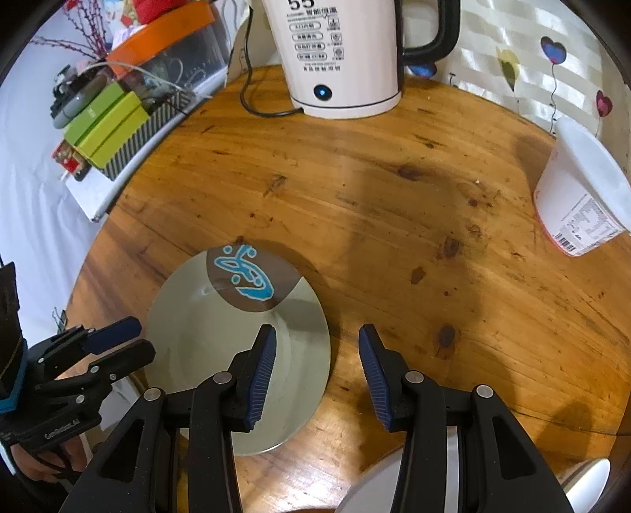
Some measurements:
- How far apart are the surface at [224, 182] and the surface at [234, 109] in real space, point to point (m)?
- 0.163 m
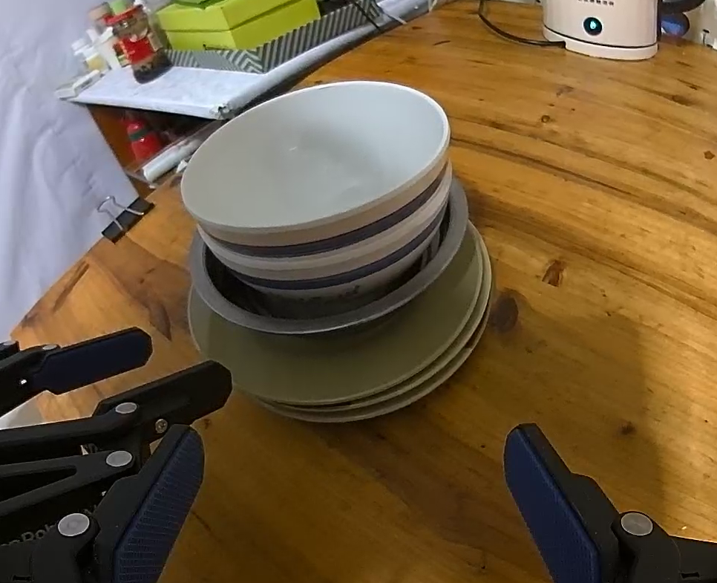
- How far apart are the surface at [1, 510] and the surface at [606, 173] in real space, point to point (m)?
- 0.352 m
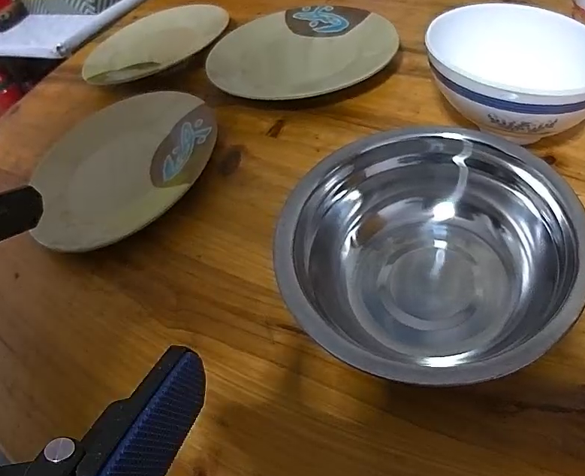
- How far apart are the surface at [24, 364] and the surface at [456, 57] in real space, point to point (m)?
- 0.303 m
